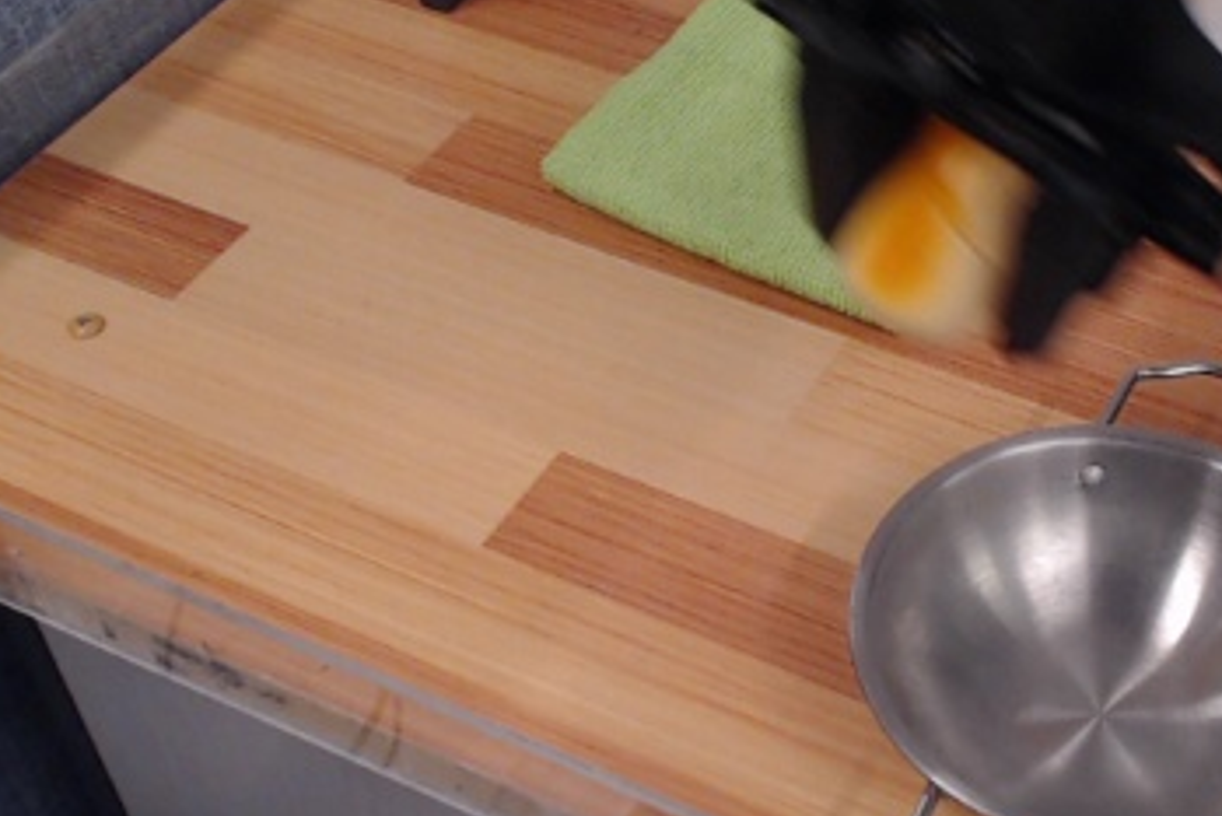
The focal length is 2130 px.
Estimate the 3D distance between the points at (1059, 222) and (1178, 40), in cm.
3.6
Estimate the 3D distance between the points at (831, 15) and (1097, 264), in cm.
6.3
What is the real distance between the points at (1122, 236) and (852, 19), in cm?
6.0
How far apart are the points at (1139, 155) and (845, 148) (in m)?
0.06
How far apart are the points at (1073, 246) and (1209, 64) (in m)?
0.04
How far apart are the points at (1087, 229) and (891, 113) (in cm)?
5.3
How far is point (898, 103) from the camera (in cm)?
39.3
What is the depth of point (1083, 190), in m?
0.35
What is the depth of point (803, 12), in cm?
36.9
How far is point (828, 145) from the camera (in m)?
0.38
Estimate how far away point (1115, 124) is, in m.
0.36
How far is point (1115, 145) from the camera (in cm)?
35.4
